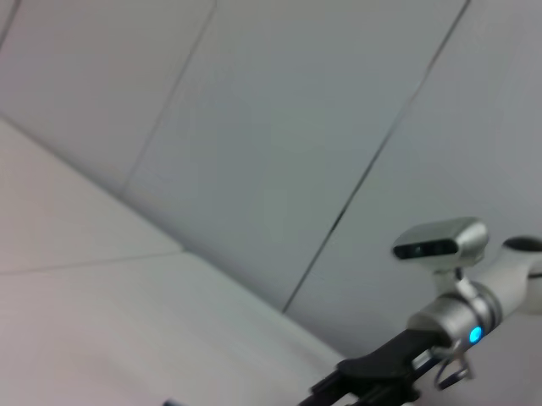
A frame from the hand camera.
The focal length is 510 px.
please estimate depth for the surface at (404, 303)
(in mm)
826 mm

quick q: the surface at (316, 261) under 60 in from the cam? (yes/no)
yes

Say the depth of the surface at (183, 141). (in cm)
95.3 cm

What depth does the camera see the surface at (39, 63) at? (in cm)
104.6 cm

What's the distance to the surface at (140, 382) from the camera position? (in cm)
48.8 cm

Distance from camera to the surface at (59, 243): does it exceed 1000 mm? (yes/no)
no

